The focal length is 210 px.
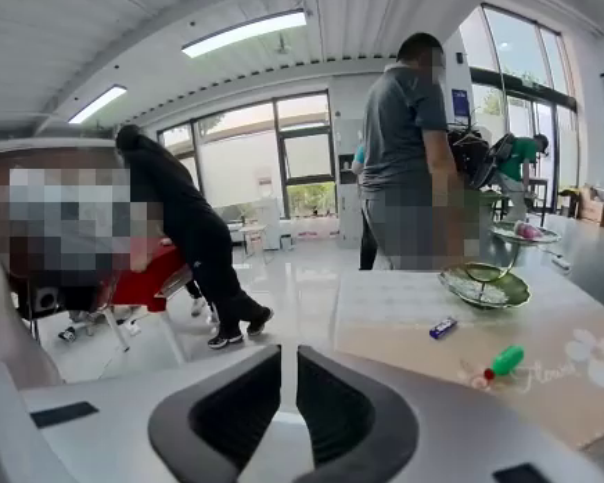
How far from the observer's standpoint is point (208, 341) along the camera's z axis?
4.493 ft

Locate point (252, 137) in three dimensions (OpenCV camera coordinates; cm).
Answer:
(-88.2, -190.1, 354.0)

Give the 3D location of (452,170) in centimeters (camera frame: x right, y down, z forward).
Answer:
(52.4, -24.7, 62.8)

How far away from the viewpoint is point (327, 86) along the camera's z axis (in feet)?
9.540

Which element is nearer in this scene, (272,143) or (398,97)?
(398,97)

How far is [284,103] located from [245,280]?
304.7 centimetres

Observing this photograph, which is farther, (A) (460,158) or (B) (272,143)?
(B) (272,143)

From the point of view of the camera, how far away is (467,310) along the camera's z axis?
1.383 ft

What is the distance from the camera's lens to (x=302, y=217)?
3534 mm

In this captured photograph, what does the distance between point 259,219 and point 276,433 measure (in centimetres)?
289.7

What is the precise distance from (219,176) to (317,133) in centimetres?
201.5

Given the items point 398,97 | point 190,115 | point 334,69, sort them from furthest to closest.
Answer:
point 190,115
point 334,69
point 398,97

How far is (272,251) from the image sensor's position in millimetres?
3470

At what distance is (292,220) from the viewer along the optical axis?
3483mm

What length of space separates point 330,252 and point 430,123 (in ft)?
8.328

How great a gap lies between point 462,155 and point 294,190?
2.706 metres

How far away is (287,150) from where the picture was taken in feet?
11.619

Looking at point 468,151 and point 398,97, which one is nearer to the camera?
point 398,97

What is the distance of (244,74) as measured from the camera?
2792 mm

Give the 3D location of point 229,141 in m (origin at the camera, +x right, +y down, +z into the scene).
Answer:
(-1.355, -1.891, 3.613)

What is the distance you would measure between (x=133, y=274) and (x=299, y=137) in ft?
10.949

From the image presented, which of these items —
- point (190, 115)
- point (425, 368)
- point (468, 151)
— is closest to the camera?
point (425, 368)

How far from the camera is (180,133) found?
12.008 ft
